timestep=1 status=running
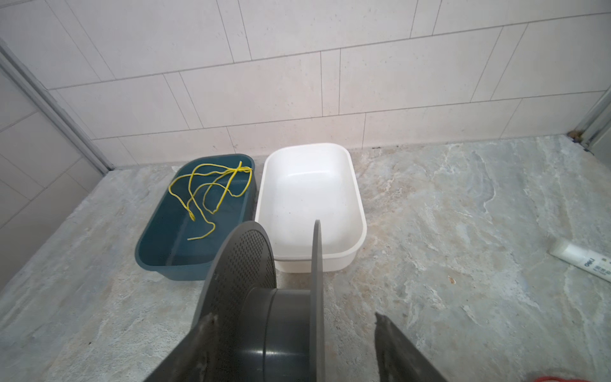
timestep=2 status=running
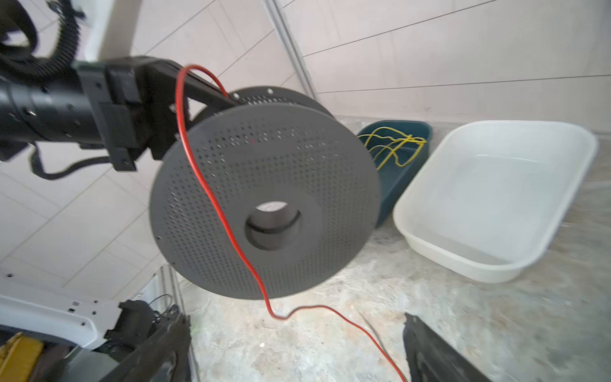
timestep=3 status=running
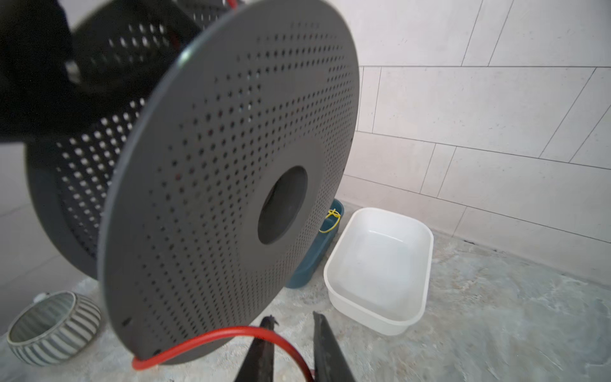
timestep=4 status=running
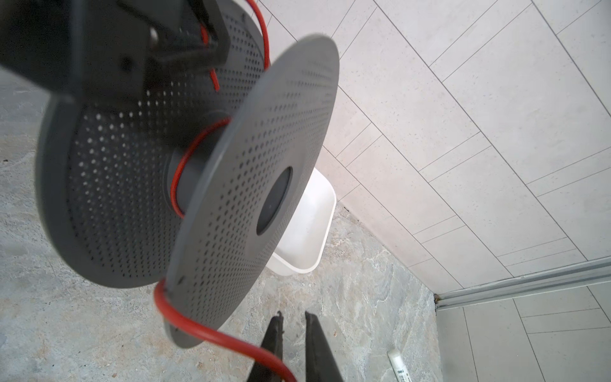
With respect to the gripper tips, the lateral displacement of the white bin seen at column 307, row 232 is 3.4 centimetres right.
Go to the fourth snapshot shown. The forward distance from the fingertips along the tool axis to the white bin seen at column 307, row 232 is 33.8 centimetres.
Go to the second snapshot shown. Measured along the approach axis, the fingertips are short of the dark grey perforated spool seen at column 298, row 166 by 9.4 centimetres.
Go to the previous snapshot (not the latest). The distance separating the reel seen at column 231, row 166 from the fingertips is 7.0 centimetres.
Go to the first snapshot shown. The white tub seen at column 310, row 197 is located 34.2 centimetres from the end effector's fingertips.
